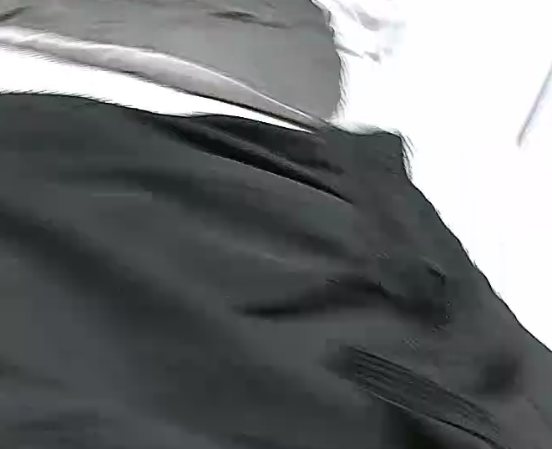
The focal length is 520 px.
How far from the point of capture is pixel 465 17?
1.514m

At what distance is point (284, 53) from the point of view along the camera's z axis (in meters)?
0.530

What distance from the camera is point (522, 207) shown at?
1.477ft

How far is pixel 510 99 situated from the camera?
1595mm

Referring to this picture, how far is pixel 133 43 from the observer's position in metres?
0.456

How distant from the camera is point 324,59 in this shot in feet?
1.922

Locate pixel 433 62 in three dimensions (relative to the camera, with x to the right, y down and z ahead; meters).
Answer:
(0.529, -0.557, 1.595)

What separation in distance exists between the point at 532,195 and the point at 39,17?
1.787ft

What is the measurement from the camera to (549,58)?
4.969 ft

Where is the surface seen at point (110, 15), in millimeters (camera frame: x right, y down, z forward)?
(-166, -237, 507)

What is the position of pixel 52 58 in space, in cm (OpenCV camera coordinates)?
(-20.6, -17.3, 44.9)

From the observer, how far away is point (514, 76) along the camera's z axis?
1.566 m

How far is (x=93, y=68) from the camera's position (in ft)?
1.455
